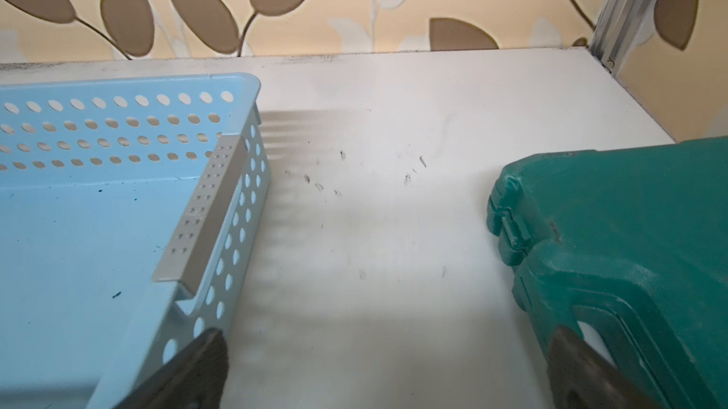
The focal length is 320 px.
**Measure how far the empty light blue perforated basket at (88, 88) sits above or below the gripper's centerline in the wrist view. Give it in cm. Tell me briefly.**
Around 3.6 centimeters up, I think.

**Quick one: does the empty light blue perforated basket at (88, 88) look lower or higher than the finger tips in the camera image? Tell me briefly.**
The empty light blue perforated basket at (88, 88) is higher in the camera image.

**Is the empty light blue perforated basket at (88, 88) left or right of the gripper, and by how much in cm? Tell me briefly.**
Should be 19.5 centimeters to the left.

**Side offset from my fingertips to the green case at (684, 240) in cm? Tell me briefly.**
14.8 centimeters to the right or so.

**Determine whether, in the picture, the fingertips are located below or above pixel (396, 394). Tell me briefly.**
In the picture, the fingertips are above pixel (396, 394).

